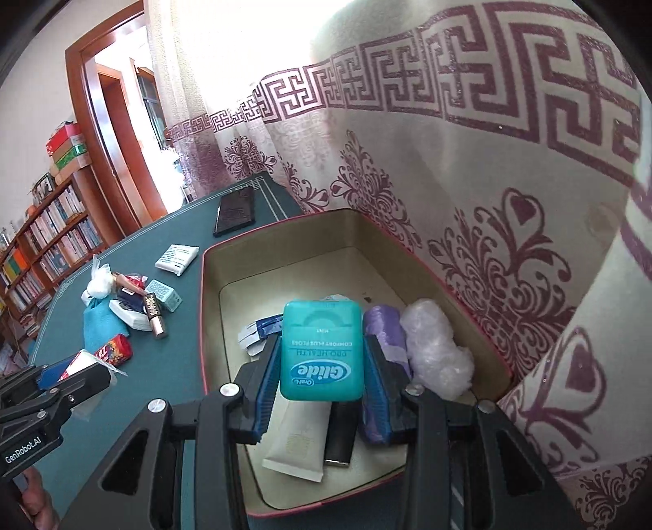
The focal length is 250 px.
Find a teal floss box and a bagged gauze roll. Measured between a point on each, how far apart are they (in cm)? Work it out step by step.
Teal floss box: pixel (322, 334), depth ≈ 11.3 cm
Bagged gauze roll: pixel (442, 367), depth ≈ 14.8 cm
Gap in the image plane ≈ 8.8 cm
Depth gap = 14.8 - 11.3 = 3.5 cm
Total distance = √(gap in the image plane² + depth gap²) = √(8.8² + 3.5²) = 9.5 cm
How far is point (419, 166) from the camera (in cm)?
13.0
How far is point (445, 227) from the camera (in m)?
0.137
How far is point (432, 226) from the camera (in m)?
0.152
